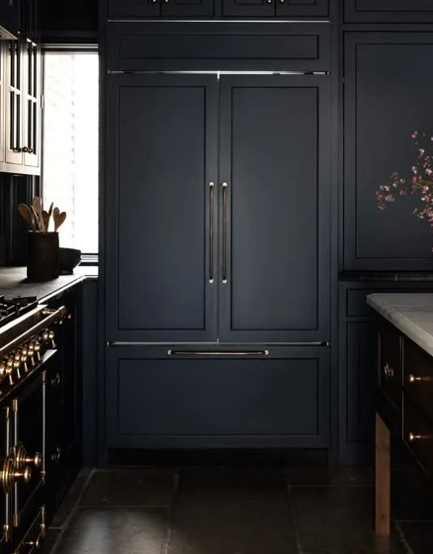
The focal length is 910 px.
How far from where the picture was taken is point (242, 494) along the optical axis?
4.04m

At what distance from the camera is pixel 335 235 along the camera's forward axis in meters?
4.34

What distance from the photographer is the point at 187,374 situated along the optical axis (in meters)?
4.37

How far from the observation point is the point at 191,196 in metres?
4.31

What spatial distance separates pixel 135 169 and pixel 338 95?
1.04m

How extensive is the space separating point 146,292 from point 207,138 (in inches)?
30.7

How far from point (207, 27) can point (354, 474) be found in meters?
2.20

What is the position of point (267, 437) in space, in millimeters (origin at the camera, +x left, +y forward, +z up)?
(-243, 4387, -760)

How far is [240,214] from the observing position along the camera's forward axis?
4321 mm

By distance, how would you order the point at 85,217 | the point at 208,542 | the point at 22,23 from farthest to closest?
the point at 85,217 > the point at 22,23 > the point at 208,542

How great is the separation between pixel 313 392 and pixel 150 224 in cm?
111

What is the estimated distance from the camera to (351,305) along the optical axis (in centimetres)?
437

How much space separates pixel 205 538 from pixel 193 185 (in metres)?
1.62

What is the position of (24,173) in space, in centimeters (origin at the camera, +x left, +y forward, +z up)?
(89, 423, 48)

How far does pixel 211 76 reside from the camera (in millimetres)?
4259

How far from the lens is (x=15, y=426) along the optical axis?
288cm

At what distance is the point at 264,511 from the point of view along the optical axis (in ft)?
12.5

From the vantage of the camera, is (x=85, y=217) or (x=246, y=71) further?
(x=85, y=217)

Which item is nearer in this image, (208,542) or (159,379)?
(208,542)

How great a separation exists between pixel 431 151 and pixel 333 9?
838mm

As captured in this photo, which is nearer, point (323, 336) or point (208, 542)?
point (208, 542)

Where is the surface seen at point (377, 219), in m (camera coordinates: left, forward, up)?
(-0.79, 4.42, 0.28)

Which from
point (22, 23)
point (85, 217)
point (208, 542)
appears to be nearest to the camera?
point (208, 542)
